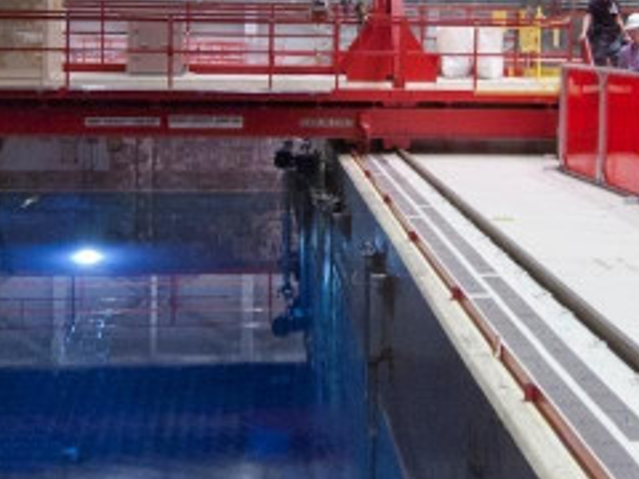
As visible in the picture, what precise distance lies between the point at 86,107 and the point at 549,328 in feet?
24.9

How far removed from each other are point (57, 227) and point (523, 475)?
12.9m

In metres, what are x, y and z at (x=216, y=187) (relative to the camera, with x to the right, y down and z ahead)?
(-2.01, -1.01, 20.53)

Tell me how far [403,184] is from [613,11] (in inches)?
179

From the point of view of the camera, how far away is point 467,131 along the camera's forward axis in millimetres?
13244

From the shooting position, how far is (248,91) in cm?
1238

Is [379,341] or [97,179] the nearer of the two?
[379,341]

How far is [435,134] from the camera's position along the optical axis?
1317 centimetres

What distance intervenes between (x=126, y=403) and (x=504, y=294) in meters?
3.83

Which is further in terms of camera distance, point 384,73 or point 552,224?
point 384,73

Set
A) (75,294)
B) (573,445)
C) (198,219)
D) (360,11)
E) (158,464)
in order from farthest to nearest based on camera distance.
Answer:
1. (198,219)
2. (360,11)
3. (75,294)
4. (158,464)
5. (573,445)

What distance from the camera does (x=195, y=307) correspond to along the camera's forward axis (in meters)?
12.2

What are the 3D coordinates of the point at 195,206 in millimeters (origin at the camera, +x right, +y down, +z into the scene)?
(-2207, -587, 18685)

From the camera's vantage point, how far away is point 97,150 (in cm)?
1990

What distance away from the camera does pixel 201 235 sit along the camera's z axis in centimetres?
1627

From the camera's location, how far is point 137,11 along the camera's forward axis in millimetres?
14347

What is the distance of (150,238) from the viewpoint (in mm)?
15822

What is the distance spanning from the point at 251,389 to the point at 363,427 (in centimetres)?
154

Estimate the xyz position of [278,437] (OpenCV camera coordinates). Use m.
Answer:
(-0.35, 1.53, 8.52)

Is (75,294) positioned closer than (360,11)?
Yes

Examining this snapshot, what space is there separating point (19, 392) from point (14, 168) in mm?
11355

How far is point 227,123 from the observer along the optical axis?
1250 centimetres

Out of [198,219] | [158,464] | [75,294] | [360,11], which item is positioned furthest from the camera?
[198,219]
